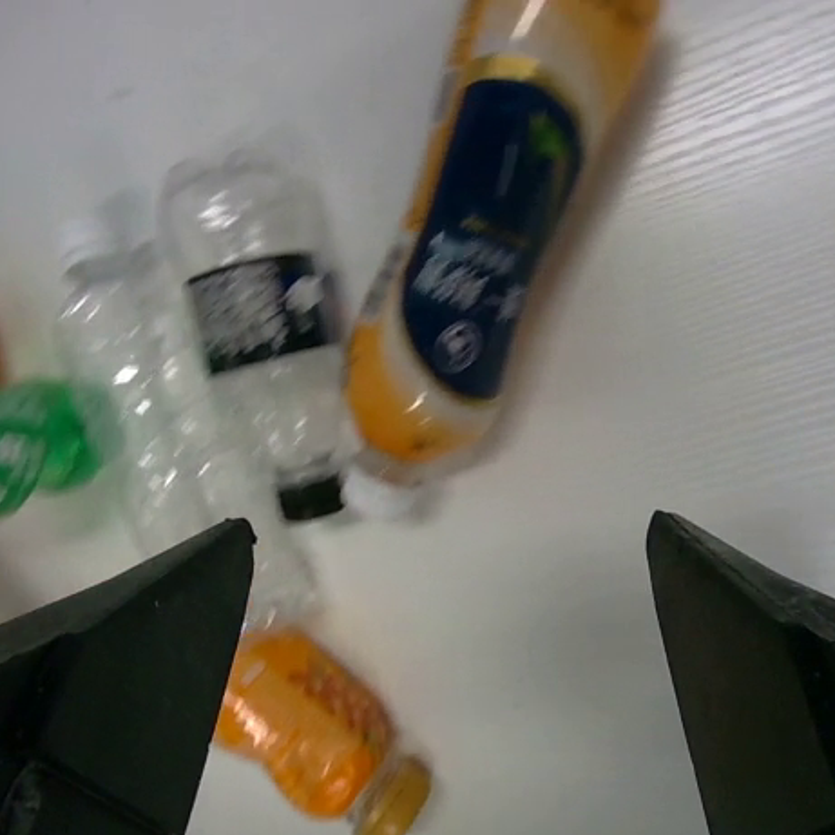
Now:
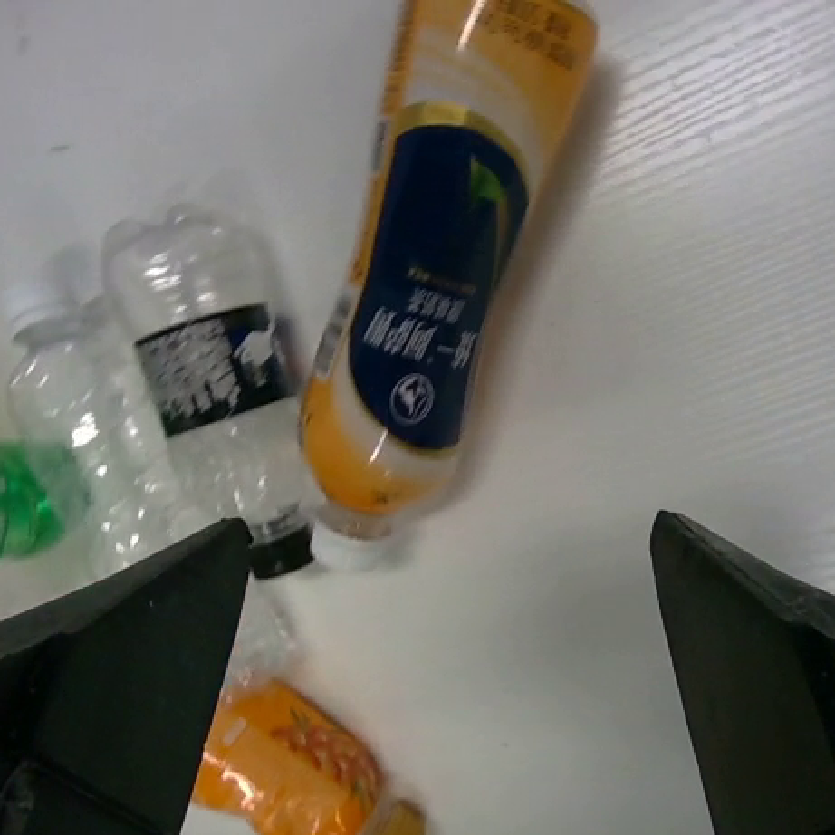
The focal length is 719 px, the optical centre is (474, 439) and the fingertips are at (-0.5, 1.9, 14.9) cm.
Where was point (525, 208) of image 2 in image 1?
[578, 171]
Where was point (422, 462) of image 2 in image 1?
[462, 411]
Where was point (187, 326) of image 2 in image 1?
[239, 267]
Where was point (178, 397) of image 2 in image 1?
[225, 336]
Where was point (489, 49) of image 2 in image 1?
[562, 4]
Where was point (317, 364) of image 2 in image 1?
[366, 310]
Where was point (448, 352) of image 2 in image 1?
[495, 303]
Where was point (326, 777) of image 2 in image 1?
[339, 724]
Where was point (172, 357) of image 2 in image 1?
[222, 297]
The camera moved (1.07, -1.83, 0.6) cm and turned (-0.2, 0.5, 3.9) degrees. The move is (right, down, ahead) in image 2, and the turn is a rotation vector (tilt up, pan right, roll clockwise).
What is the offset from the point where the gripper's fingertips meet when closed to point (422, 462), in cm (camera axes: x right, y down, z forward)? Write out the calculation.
Match in image 1: (462, 411)
Lens distortion: small
Corrected for the turn = (462, 411) rotated by (0.2, -0.5, -3.9) degrees = (454, 410)
Shift in y = 410 - 462 = -52 px
Pixels from centre = 410 - 439 = -29 px
Depth = (focal length * move down - pixels from centre * move ahead) / shift = (719 * (-1.83) - (-29) * 0.6) / (-52) = (-1315.77 - (-17.4)) / (-52) = -1298.37 / (-52) = 25.0 cm
Right of the camera = (x - centre x) * depth / focal length = (422 - 474) * 25.0 / 719 = -1.8 cm
Down from the camera = (y - centre y) * depth / focal length = (462 - 439) * 25.0 / 719 = 0.8 cm
From the fingertips = (right, down, depth) - fingertips = (-1.8, 0.8, 25.0) - (-0.5, 1.9, 14.9) = (-1.3, -1.1, 10.1) cm
Between the fingers? no
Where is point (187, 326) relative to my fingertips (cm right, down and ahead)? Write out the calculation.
Match in image 1: (239, 267)
Lens distortion: small
Corrected for the turn = (239, 267) rotated by (0.2, -0.5, -3.9) degrees = (221, 280)
Shift in y = 280 - 326 = -46 px
Pixels from centre = 280 - 439 = -159 px
Depth = (focal length * move down - pixels from centre * move ahead) / shift = (719 * (-1.83) - (-159) * 0.6) / (-46) = (-1315.77 - (-95.4)) / (-46) = -1220.37 / (-46) = 26.5 cm
Right of the camera = (x - centre x) * depth / focal length = (187 - 474) * 26.5 / 719 = -10.6 cm
Down from the camera = (y - centre y) * depth / focal length = (326 - 439) * 26.5 / 719 = -4.2 cm
From the fingertips = (right, down, depth) - fingertips = (-10.6, -4.2, 26.5) - (-0.5, 1.9, 14.9) = (-10.1, -6.1, 11.6) cm
Between the fingers? no
